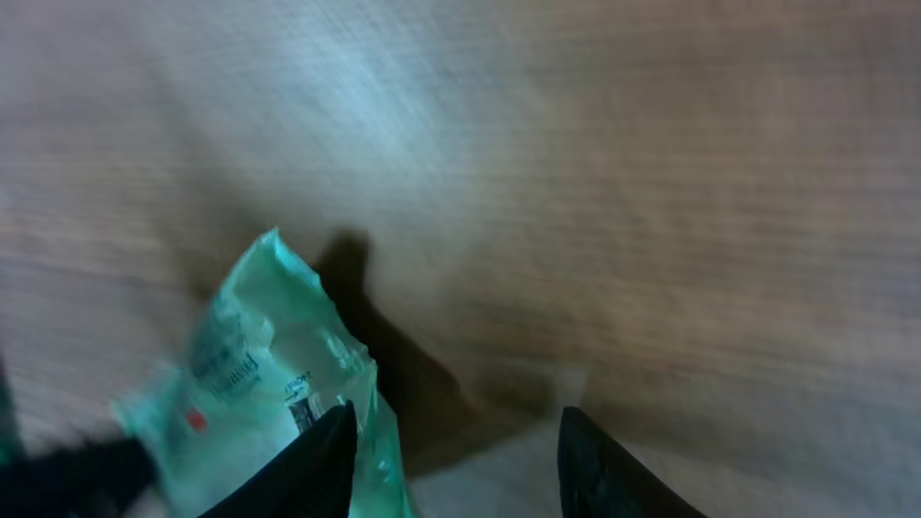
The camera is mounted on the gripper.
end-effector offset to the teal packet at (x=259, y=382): left by 4 cm; up by 0 cm; forward by 1 cm
